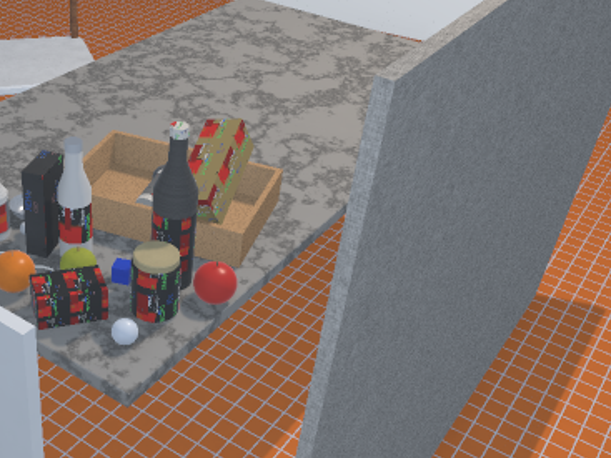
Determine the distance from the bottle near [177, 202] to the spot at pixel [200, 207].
around 0.5 feet

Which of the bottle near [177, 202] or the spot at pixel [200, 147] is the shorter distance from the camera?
the bottle near [177, 202]

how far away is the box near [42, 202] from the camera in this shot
around 4.5 feet

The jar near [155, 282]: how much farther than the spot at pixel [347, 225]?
around 1.4 feet

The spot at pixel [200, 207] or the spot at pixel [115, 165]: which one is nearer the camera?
the spot at pixel [200, 207]

